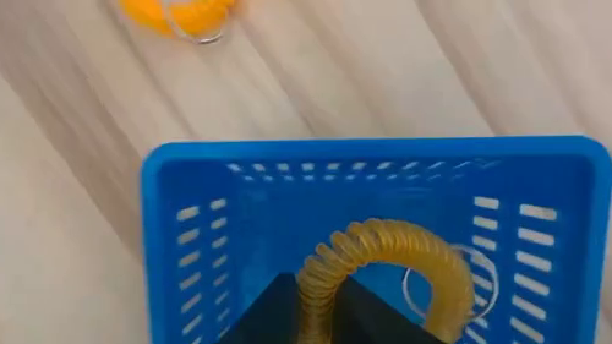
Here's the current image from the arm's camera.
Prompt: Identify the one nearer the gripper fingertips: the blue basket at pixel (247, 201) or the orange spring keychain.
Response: the blue basket

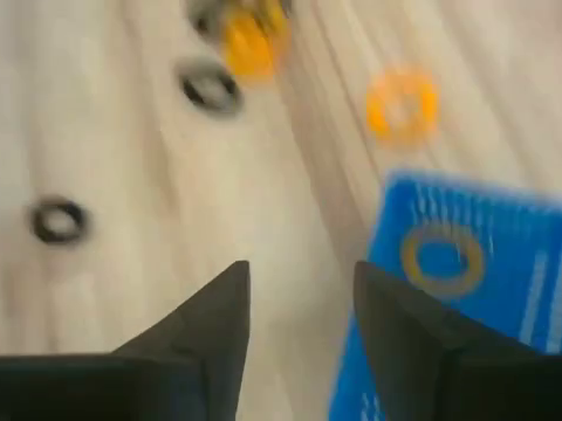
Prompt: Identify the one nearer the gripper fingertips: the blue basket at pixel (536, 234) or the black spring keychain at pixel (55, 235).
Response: the blue basket

